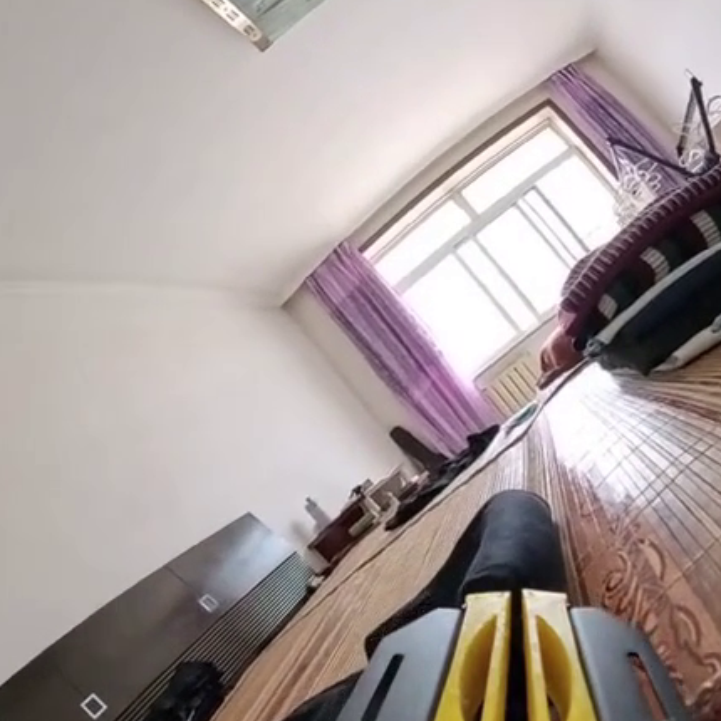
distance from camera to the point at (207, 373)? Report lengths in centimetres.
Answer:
About 366.0 centimetres from the camera.
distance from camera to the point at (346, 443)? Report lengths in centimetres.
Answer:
About 430.9 centimetres from the camera.
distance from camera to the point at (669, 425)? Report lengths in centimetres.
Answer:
About 32.7 centimetres from the camera.
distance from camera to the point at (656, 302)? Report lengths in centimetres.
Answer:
About 54.6 centimetres from the camera.
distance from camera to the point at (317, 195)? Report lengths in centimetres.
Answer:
About 441.5 centimetres from the camera.
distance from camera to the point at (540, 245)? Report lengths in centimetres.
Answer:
About 480.3 centimetres from the camera.
